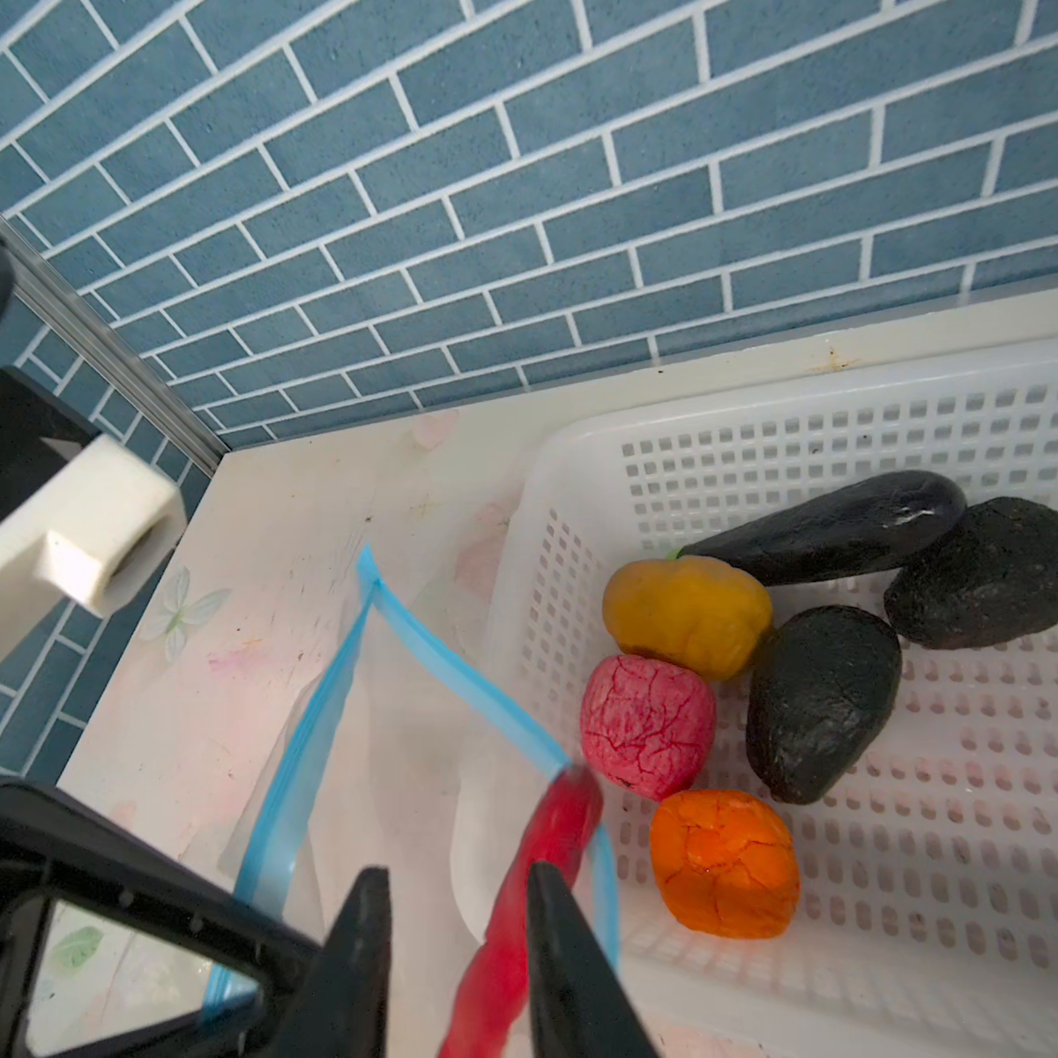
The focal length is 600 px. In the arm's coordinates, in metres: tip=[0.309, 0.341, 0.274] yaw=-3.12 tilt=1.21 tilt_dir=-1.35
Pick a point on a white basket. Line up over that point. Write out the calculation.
White basket: at (1042, 846)
Spot straight below the gripper: (701, 1014)
Error right in the image ~ 0.154 m
Error up in the image ~ 0.050 m
Image right, in the arm's axes = (cos(yaw), sin(yaw)) = (cos(-3.12), sin(-3.12)) = (-1.000, -0.022)
Image up, in the arm's axes = (-sin(yaw), cos(yaw)) = (0.022, -1.000)
Move = error right * image right + error up * image up = 0.154 * (-1.000, -0.022) + 0.050 * (0.022, -1.000) = (-0.153, -0.053) m
Target = tip + move = (0.309, 0.341) + (-0.153, -0.053) = (0.156, 0.288) m
Length of the move = sqrt((-0.153)**2 + (-0.053)**2) = 0.162 m
Lined up before the move (within 0.02 m)? 0.162 >= 0.02, so no
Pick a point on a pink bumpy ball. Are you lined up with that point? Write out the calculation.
Pink bumpy ball: at (648, 707)
Spot straight below the gripper: (701, 1014)
Error right in the image ~ 0.014 m (measured parallel to the ground, though from here the point appears left of the landing spot)
Error up in the image ~ 0.109 m
Image right, in the arm's axes = (cos(yaw), sin(yaw)) = (cos(-3.12), sin(-3.12)) = (-1.000, -0.022)
Image up, in the arm's axes = (-sin(yaw), cos(yaw)) = (0.022, -1.000)
Move = error right * image right + error up * image up = 0.014 * (-1.000, -0.022) + 0.109 * (0.022, -1.000) = (-0.012, -0.109) m
Target = tip + move = (0.309, 0.341) + (-0.012, -0.109) = (0.297, 0.232) m
Length of the move = sqrt((-0.012)**2 + (-0.109)**2) = 0.110 m
Lined up (within 0.02 m)? 0.110 >= 0.02, so no
